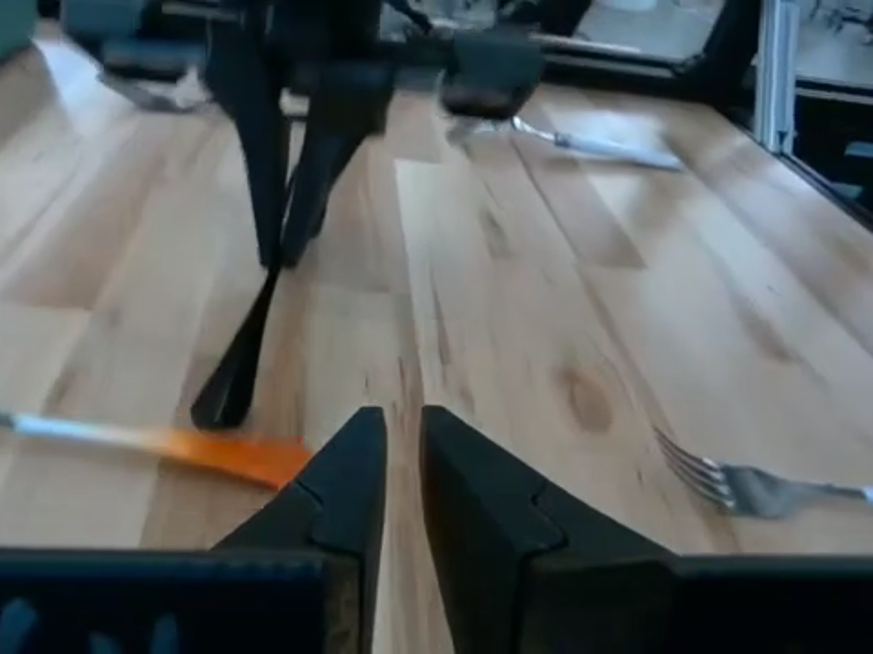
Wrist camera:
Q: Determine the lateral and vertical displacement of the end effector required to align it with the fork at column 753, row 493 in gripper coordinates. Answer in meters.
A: 0.131 m to the right, 0.069 m down.
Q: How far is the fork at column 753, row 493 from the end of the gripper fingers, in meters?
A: 0.167 m.
